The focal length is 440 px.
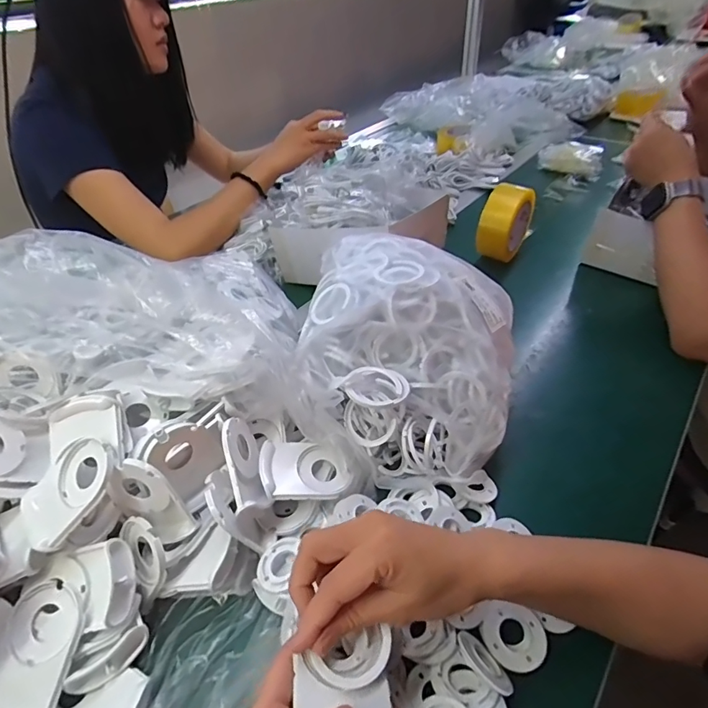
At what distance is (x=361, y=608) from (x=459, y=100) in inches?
45.31

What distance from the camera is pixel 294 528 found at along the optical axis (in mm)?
391

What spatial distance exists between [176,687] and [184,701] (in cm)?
1.1

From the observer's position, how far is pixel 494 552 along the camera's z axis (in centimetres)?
29.2

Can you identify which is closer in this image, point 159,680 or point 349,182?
point 159,680

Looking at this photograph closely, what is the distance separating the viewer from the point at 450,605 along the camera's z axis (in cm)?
27.4

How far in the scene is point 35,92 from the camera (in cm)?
70.9

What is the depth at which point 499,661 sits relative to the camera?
1.039 feet

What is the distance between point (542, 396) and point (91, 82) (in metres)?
0.83

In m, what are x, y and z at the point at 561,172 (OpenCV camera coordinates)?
(0.443, -0.387, 0.946)

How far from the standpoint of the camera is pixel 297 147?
750mm

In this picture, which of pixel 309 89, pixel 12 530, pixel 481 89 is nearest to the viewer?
pixel 12 530

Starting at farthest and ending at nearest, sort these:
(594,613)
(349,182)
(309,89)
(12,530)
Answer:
(309,89) → (349,182) → (12,530) → (594,613)

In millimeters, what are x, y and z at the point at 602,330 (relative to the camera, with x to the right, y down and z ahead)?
(324, -31, 578)

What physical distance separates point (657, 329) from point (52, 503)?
25.92 inches

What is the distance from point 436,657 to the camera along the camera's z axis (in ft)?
1.02

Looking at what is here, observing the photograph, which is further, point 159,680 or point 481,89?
point 481,89

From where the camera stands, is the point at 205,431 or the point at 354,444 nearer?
the point at 205,431

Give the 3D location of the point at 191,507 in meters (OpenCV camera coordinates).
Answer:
(-0.136, 0.128, 0.371)

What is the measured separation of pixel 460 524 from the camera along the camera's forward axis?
37.9 cm

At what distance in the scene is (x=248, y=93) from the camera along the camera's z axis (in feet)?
7.42

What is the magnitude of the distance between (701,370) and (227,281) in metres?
0.57

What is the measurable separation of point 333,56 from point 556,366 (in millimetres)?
2160
